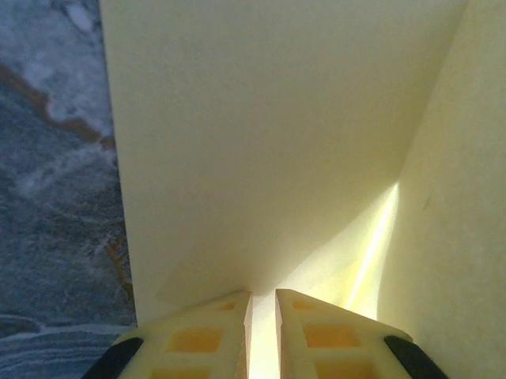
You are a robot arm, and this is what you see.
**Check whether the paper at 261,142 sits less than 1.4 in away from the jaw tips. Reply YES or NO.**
NO

